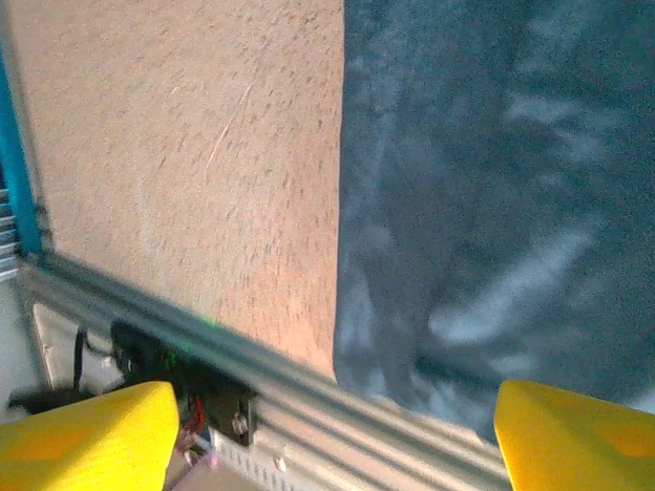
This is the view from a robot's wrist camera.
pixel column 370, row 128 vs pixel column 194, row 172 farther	pixel column 194, row 172
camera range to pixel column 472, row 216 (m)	0.223
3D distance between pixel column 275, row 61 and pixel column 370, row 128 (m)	0.078
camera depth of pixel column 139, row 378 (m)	0.386
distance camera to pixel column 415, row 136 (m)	0.227
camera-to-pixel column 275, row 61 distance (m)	0.260
